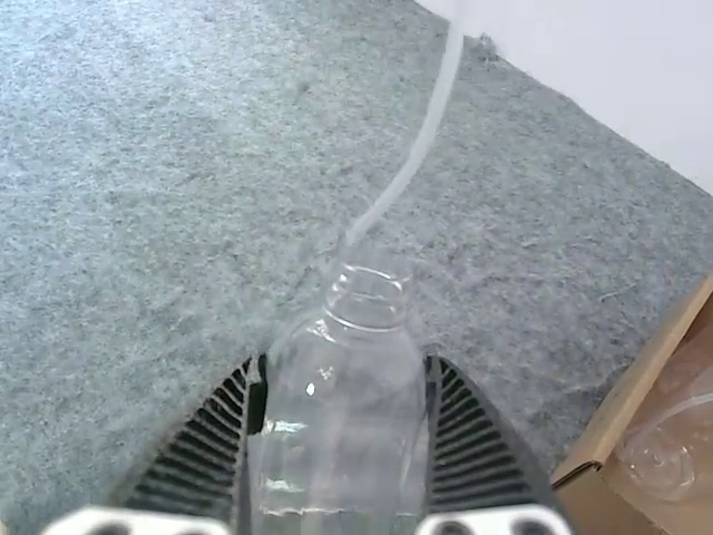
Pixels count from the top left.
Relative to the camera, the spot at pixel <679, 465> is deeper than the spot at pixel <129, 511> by 19.2 cm.
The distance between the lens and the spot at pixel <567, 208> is 38.1 cm.
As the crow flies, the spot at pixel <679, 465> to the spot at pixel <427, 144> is 27.1 cm.
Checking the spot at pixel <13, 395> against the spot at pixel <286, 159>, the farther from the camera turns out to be the spot at pixel <286, 159>.
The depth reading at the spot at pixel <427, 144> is 40.2 cm.
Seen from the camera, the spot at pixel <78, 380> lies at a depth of 24.9 cm.
